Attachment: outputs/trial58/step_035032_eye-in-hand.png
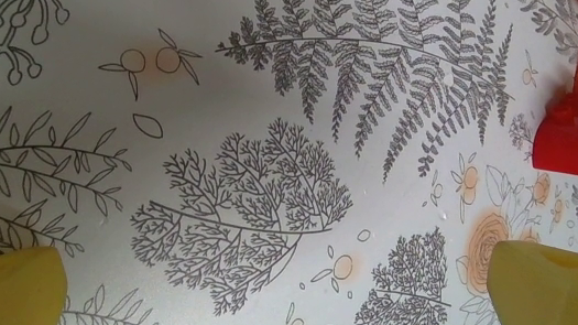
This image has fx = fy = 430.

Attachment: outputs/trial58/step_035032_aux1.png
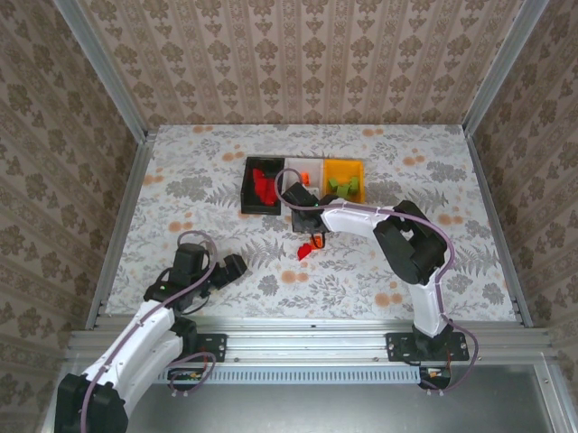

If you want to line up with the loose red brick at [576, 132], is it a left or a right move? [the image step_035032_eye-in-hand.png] That's right.
